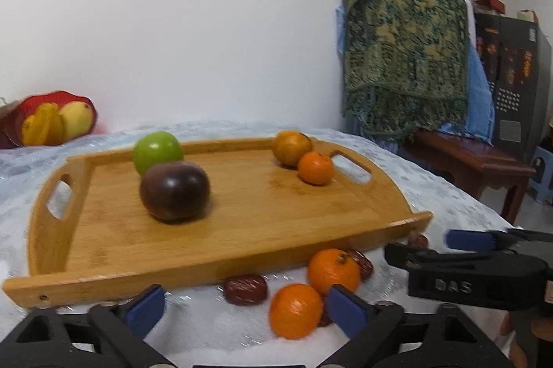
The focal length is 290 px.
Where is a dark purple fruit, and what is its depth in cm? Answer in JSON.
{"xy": [173, 188], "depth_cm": 23.3}
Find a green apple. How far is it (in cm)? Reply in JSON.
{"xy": [160, 146], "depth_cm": 30.0}
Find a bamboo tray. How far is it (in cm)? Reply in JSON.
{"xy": [266, 222], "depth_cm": 26.7}
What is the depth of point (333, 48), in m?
0.759
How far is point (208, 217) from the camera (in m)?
0.268
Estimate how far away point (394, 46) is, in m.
0.673
